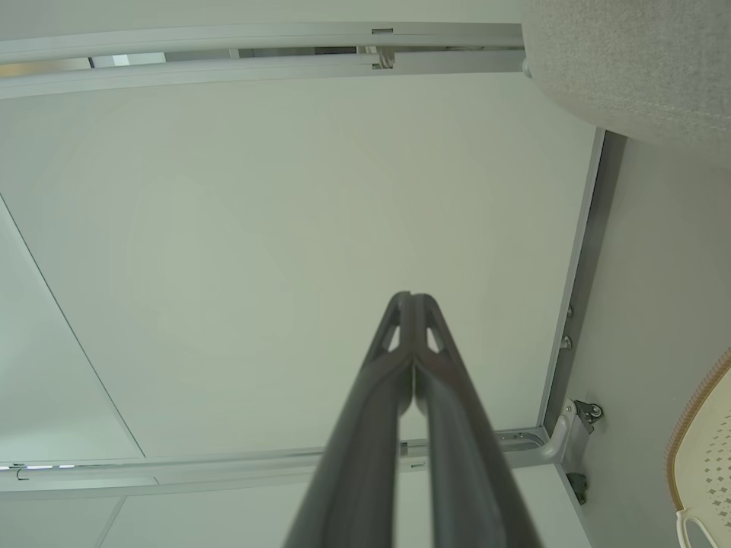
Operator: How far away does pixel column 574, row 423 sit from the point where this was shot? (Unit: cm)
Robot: 90.1 cm
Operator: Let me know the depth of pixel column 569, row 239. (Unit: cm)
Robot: 78.2 cm
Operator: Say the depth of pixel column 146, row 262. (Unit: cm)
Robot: 83.3 cm
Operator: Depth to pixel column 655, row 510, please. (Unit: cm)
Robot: 67.6 cm
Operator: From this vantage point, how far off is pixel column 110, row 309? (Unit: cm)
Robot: 89.1 cm
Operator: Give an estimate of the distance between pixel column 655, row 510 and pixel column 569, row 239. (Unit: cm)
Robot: 57.2 cm
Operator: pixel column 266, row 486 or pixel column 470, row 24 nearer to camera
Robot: pixel column 470, row 24
